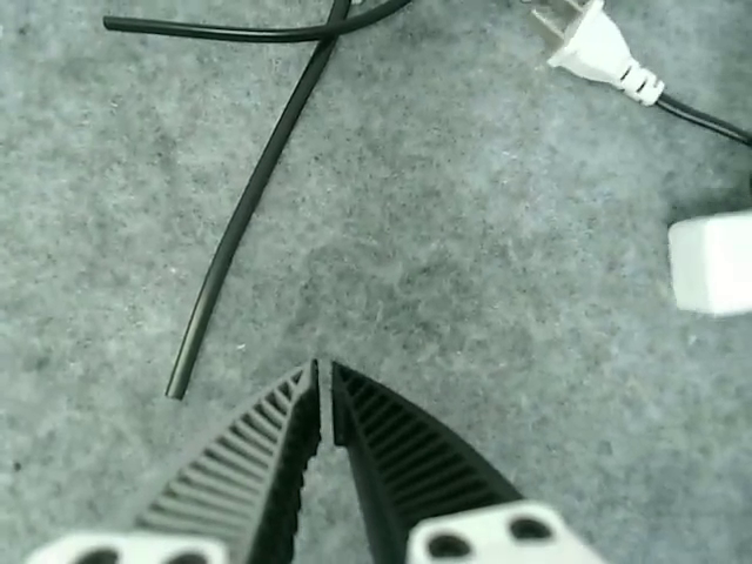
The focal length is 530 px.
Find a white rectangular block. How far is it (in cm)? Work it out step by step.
Location: (710, 261)
Edge pixels: (709, 216), (709, 314)
Size in pixels = 314 − 216 = 98 px
Real size ≈ 3.2 cm
Depth = focal length × real size / size in pixels = 530 × 3.2 / 98 = 17.3 cm
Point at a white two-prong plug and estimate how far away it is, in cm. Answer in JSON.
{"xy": [593, 41], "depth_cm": 17.6}
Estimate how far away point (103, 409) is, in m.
0.151
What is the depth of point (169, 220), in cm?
15.9
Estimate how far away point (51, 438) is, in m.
0.148
